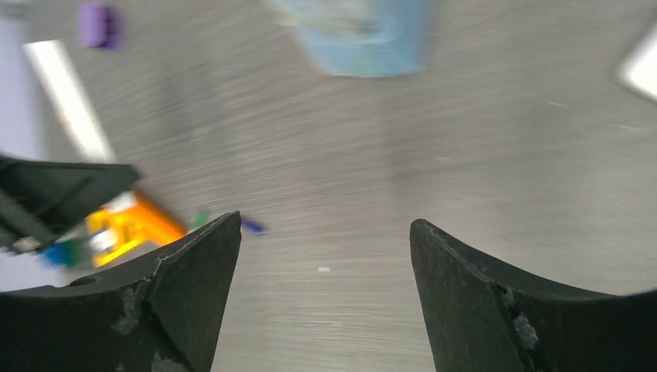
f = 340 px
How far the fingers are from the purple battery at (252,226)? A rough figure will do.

27 centimetres.

